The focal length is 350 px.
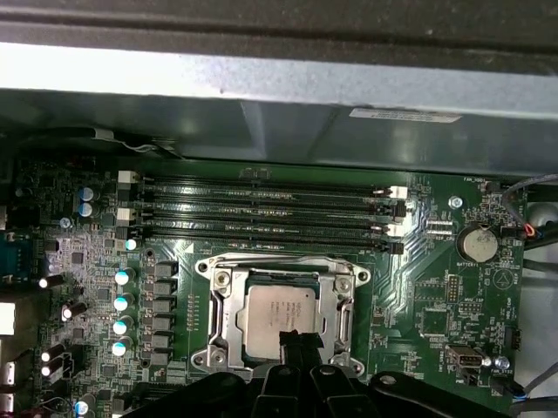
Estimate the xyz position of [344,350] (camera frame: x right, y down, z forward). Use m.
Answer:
(0.038, 0.080, 0.200)

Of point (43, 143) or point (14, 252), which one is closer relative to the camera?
point (43, 143)

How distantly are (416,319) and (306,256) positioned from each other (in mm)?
77

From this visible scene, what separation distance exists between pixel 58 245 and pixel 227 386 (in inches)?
6.16

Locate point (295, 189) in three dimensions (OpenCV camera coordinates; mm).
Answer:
(9, -14, 201)

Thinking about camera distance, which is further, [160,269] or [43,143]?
[160,269]

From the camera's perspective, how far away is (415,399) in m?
0.096

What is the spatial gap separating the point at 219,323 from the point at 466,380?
151mm

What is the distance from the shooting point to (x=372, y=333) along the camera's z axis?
20.5cm

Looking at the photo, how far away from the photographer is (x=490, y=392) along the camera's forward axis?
20.7cm

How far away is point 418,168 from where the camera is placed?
0.191 meters

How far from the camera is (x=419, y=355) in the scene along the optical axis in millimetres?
206

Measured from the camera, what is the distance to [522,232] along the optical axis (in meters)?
0.188

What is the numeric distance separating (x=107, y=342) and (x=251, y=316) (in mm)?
89

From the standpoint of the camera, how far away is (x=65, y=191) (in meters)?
0.203

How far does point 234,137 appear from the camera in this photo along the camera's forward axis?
0.519ft

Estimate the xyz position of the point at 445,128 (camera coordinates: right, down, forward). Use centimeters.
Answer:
(5.3, -2.7, 10.9)

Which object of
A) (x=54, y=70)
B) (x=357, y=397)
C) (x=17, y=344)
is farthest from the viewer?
(x=17, y=344)

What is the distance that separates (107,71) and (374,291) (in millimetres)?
186

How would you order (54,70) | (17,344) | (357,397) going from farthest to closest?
(17,344), (357,397), (54,70)

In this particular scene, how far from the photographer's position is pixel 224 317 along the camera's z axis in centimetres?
19.9

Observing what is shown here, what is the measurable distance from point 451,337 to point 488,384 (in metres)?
0.037

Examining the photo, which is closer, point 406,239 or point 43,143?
point 43,143
